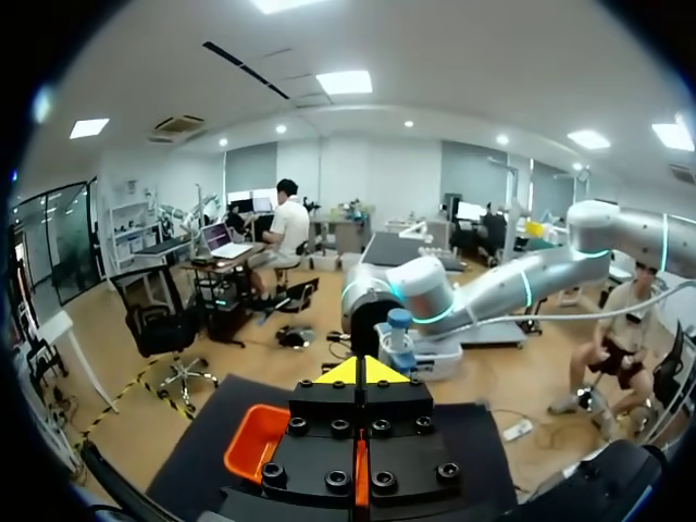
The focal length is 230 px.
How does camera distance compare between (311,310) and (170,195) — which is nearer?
(311,310)

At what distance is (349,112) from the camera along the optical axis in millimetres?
2989

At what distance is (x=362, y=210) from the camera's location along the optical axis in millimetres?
3734

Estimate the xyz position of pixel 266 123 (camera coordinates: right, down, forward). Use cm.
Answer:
(-160.1, -257.9, 317.4)

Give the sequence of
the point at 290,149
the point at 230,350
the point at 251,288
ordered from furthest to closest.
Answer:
1. the point at 290,149
2. the point at 251,288
3. the point at 230,350

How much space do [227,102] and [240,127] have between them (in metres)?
1.037

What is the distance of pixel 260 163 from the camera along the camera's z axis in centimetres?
482.6

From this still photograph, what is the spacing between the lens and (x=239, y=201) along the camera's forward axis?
4.965m

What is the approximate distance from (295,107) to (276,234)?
226.0 centimetres

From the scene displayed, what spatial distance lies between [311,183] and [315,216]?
1290 mm

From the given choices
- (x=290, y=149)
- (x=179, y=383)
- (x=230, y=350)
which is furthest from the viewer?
(x=290, y=149)

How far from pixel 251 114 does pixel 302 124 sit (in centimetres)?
100.5

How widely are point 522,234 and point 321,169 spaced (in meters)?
4.361

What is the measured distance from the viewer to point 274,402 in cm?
45.7

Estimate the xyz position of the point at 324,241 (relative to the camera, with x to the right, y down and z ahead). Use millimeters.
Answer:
(-566, -488, 3743)

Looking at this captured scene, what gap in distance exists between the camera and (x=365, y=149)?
14.119ft

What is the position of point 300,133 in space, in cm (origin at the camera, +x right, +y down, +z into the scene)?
(-121.8, -288.8, 408.0)

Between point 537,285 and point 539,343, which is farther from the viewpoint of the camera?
point 539,343

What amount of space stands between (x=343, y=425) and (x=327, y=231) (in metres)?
3.934

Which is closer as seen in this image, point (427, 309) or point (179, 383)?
point (427, 309)

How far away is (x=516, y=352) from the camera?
5.425 ft

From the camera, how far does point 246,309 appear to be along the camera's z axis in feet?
7.464

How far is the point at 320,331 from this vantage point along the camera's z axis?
2.075 meters
